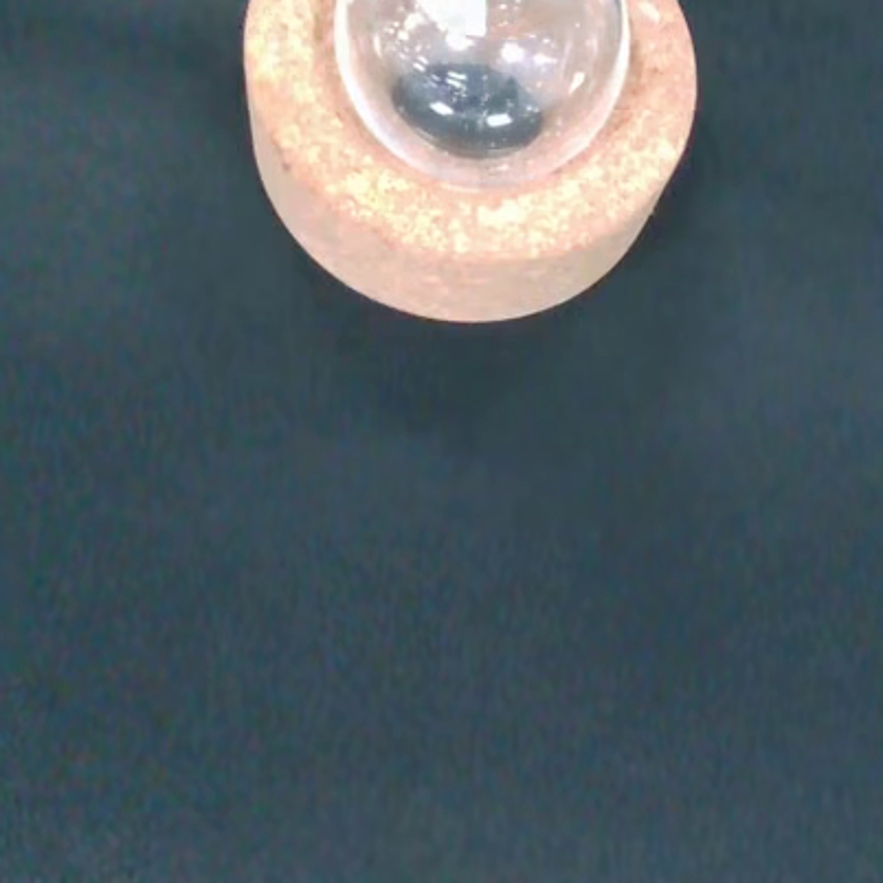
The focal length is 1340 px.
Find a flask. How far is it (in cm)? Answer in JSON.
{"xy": [482, 38], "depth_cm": 21.6}
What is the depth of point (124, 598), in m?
0.221
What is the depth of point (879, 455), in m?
0.257
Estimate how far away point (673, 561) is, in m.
0.242
